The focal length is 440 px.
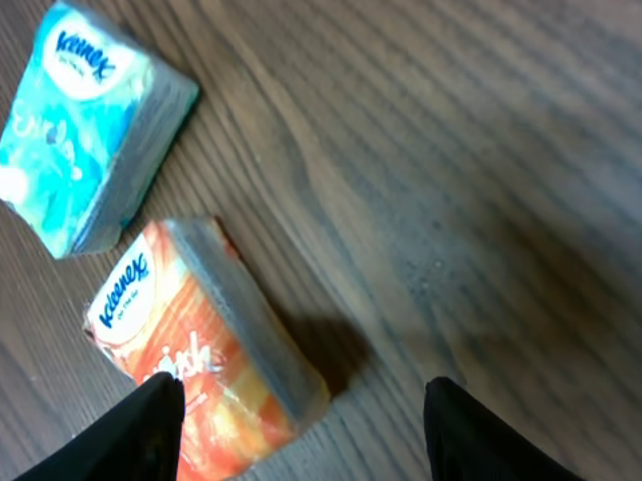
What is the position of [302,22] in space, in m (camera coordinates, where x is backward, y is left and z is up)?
(-0.138, 0.006, 0.070)

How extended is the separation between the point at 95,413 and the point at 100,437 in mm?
136

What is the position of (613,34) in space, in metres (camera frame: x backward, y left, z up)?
(-0.109, -0.073, 0.052)

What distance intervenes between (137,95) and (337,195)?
2.69 inches

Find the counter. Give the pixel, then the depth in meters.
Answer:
(558, 161), 0.114 meters

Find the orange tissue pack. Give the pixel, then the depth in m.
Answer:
(203,368), 0.118 m

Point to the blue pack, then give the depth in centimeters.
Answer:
[83,127], 13.5 centimeters

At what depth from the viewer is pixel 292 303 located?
143 mm

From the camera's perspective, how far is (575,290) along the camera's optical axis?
0.113m

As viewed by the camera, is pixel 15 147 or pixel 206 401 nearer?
pixel 206 401

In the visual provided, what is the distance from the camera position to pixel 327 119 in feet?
0.448

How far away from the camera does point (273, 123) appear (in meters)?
0.143

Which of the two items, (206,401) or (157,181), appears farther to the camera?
(157,181)

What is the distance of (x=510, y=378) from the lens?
4.72 inches

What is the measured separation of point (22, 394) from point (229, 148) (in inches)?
6.04

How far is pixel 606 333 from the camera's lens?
0.111 metres

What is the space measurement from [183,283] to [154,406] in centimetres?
4.8

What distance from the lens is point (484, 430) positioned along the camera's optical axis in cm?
6.8

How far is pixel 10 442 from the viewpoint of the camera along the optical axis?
19.9 centimetres

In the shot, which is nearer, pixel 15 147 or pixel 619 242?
pixel 619 242
